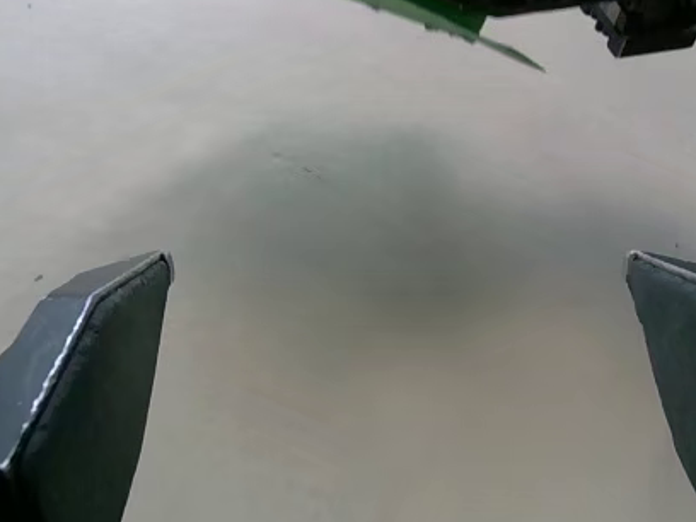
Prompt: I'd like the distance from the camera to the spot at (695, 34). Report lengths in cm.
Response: It's roughly 21.7 cm from the lens.

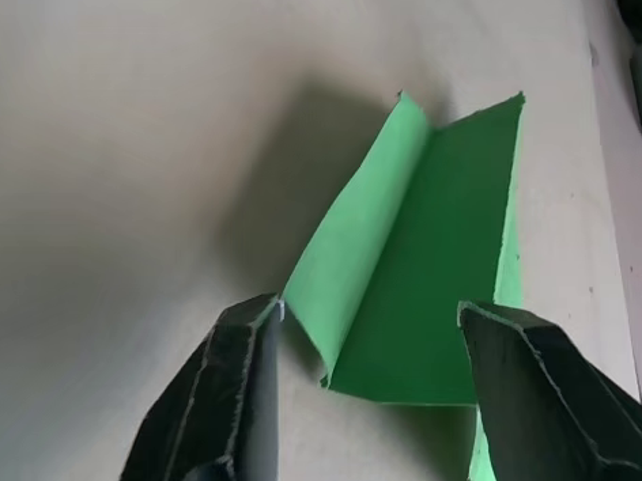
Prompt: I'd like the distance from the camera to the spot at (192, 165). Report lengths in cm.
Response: It's roughly 12.1 cm from the lens.

